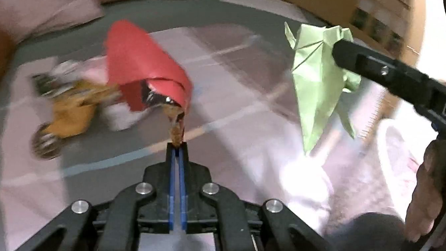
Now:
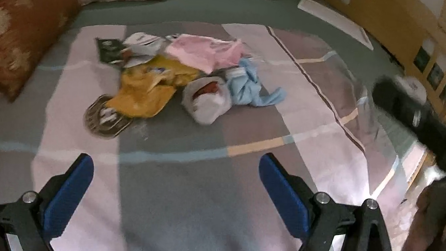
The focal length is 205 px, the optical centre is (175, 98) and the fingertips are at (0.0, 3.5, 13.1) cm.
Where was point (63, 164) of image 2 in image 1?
[21, 188]
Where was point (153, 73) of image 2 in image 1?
[75, 97]
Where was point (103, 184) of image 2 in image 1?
[54, 196]
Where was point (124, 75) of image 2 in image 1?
[54, 103]
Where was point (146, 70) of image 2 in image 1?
[71, 95]
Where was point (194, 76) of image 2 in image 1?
[112, 91]
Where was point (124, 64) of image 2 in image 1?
[55, 93]
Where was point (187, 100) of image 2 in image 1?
[107, 113]
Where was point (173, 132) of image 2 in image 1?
[101, 142]
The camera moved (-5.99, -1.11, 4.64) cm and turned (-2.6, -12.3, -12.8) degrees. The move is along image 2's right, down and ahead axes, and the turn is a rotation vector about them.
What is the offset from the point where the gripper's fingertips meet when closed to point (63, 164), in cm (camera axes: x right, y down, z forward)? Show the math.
In image 1: (21, 188)
Lens distortion: too large to triangulate
Depth ≈ 23.7 cm
Right of the camera ≈ -15.2 cm
Down from the camera ≈ 9.0 cm
Offset = (right, down, depth) − fingertips = (-15.2, 9.0, 23.7) − (0.0, 3.5, 13.1) = (-15.2, 5.5, 10.6) cm
Would closing now pinch that exact spot? no
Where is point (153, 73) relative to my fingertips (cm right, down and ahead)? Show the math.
In image 1: (75, 97)
Lens distortion: too large to triangulate
Depth ≈ 30.3 cm
Right of the camera = (x − centre x) × depth ÷ focal length = (153 − 175) × 30.3 ÷ 205 = -3.3 cm
Down from the camera = (y − centre y) × depth ÷ focal length = (73 − 98) × 30.3 ÷ 205 = -3.7 cm
Offset = (right, down, depth) − fingertips = (-3.3, -3.7, 30.3) − (0.0, 3.5, 13.1) = (-3.3, -7.2, 17.2) cm
Would closing now pinch that exact spot? no
